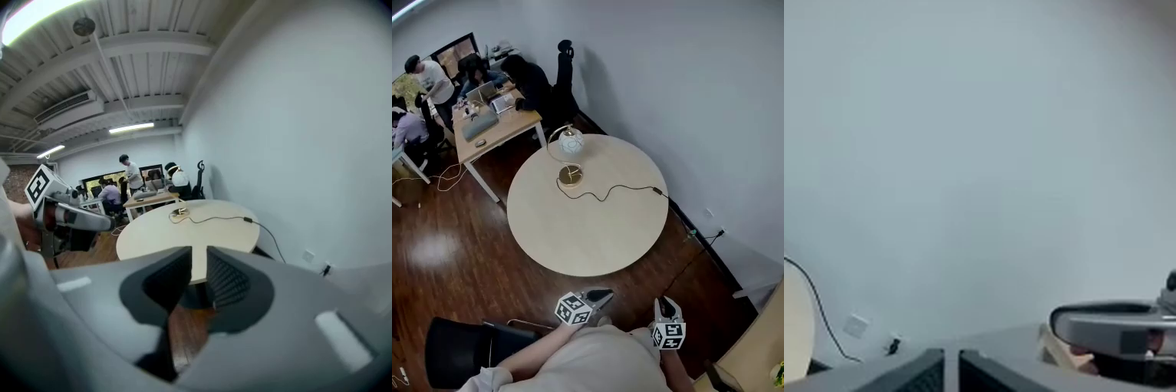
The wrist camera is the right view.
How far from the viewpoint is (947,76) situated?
106.1 centimetres

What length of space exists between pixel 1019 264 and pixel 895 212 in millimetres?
561

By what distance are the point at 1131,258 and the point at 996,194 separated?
75.4cm

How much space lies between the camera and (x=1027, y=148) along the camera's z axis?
1149 millimetres

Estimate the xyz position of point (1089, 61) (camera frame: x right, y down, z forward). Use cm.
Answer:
(48.2, -58.3, 116.9)

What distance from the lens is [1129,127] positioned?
1236 millimetres

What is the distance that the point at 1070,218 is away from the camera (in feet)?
3.999

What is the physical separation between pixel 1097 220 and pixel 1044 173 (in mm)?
336

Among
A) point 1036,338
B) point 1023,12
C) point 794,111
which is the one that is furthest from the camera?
point 1036,338

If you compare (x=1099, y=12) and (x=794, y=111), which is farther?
(x=1099, y=12)

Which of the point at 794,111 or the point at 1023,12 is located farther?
the point at 1023,12

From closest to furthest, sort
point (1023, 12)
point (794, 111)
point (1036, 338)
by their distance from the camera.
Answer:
point (794, 111), point (1023, 12), point (1036, 338)

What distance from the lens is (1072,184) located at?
1.205 m

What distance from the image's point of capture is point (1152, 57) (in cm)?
123.2

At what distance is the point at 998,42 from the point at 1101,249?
99.2 centimetres

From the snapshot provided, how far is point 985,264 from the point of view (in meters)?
1.163

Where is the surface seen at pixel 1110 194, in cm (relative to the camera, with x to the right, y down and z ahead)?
(58.6, -1.2, 124.7)

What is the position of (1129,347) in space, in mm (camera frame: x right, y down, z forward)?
(118, 115, 195)

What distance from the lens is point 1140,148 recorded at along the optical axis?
1259 millimetres

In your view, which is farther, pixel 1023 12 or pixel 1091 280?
pixel 1091 280

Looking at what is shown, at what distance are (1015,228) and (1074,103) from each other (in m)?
0.580

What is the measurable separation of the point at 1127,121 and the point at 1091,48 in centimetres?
36.2

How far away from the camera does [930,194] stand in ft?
3.581
